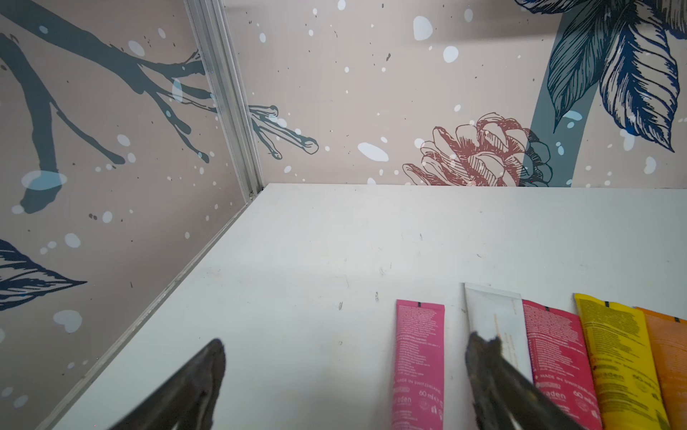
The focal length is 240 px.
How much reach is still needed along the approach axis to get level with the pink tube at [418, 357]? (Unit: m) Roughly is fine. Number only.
0.06
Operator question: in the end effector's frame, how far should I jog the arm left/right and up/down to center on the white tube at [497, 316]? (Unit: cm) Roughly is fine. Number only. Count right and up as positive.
(+14, -9)
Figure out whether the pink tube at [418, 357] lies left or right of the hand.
right
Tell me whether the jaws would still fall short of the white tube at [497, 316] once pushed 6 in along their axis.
nope
